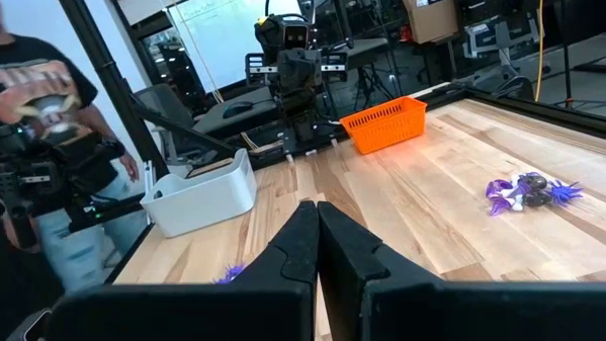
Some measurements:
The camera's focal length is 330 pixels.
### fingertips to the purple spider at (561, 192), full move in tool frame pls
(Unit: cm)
right: 28.2 centimeters; down: 10.1 centimeters; forward: 21.8 centimeters

